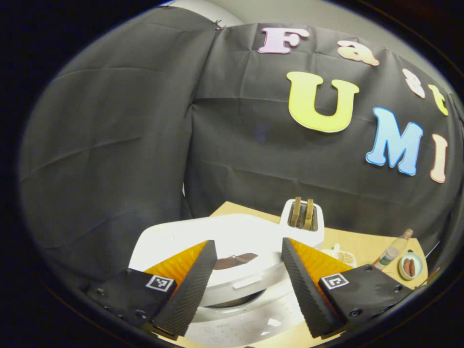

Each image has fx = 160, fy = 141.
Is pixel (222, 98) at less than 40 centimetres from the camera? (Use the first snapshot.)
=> No.
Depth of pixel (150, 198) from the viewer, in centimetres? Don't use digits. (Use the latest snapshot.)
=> Seventy-three centimetres.
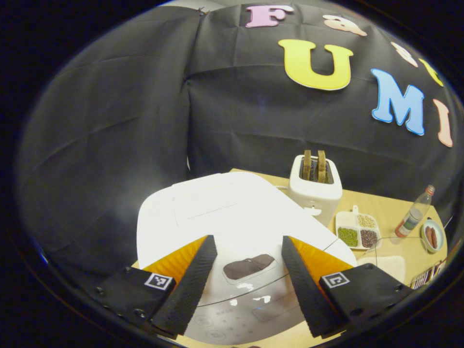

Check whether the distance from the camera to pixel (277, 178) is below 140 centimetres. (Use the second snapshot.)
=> Yes.
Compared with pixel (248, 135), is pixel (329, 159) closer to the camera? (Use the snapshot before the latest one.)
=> Yes.
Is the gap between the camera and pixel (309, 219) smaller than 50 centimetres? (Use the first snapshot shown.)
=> Yes.
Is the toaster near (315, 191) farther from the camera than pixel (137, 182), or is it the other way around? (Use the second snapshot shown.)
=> Pixel (137, 182).
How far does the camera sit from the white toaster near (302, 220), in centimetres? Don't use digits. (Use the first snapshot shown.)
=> Forty-one centimetres.
